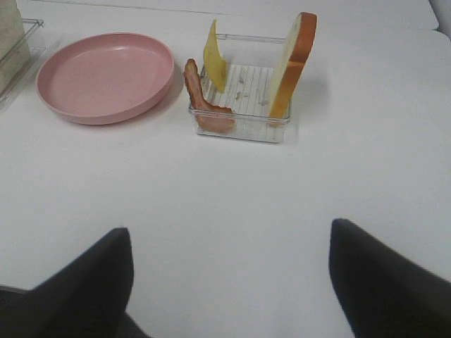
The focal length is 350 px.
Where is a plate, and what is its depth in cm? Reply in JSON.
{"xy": [103, 79], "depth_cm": 56.1}
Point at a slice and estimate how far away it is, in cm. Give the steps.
Location: (298, 45)
Endpoints: (271, 116), (310, 13)
Size in the image = √((310 − 271)² + (116 − 13)²) = 110 px
True size ≈ 13.2 cm
Depth = focal length × true size ÷ size in the image = 350 × 13.2 ÷ 110 = 42.0 cm
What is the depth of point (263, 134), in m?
0.472
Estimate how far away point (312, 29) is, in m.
0.416
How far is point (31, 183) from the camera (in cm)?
43.9
